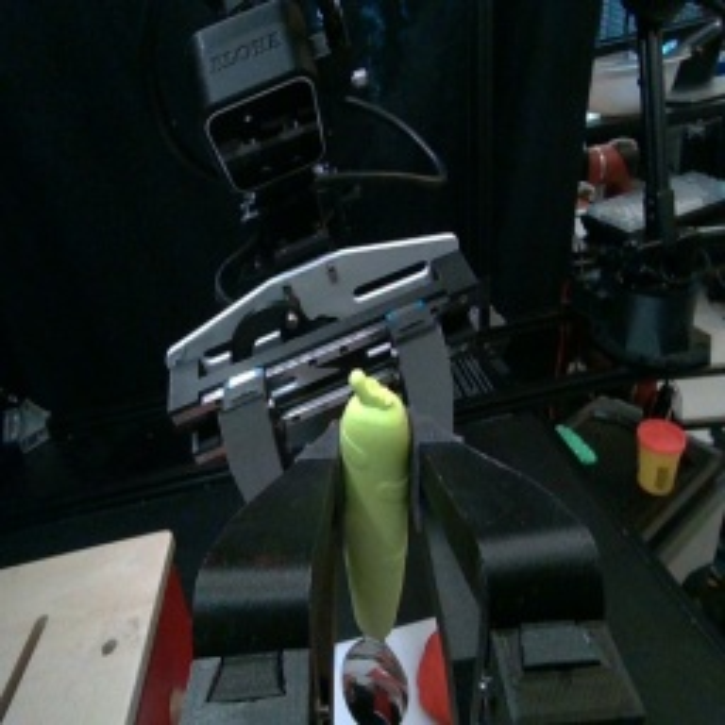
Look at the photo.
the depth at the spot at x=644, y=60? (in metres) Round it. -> 0.51
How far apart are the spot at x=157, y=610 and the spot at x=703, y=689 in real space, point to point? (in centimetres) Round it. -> 39
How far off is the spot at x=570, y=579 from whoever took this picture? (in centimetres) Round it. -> 7
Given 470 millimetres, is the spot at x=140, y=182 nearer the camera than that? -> No.
